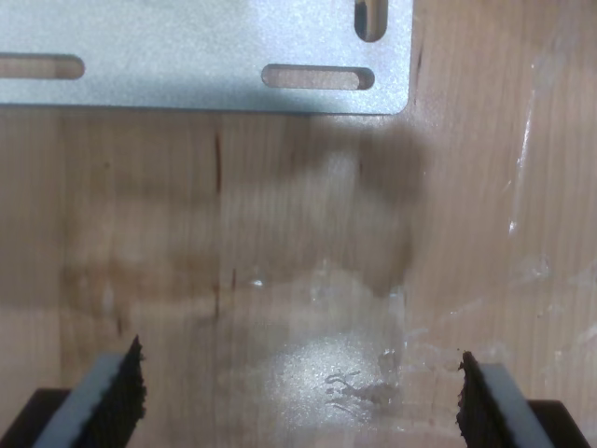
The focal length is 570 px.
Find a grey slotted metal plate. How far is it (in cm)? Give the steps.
Location: (152, 53)
Edge pixels: (76, 56), (409, 56)
Size in pixels = 409 − 76 = 333 px
True size ≈ 8.7 cm
Depth = focal length × true size / size in pixels = 570 × 8.7 / 333 = 14.9 cm
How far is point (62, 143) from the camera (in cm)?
15.1
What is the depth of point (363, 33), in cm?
15.5
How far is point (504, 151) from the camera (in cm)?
17.2
